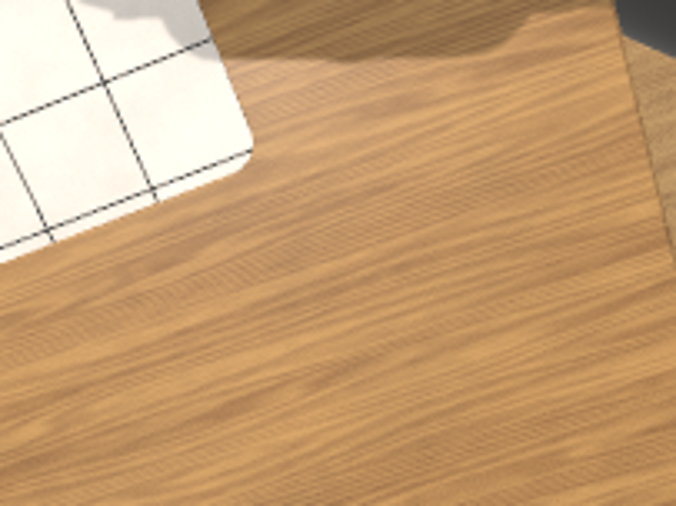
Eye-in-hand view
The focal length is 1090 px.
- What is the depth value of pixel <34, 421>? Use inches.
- The depth is 16.8 inches.
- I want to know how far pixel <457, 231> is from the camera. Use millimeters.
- Roughly 413 millimeters.
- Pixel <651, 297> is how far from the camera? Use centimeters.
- It's 42.8 centimeters away.
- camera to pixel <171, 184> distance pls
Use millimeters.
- Pixel <171, 184> sits about 396 millimeters away.
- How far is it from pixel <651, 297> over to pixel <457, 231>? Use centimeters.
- They're about 8.1 centimeters apart.
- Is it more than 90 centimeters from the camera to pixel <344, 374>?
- no
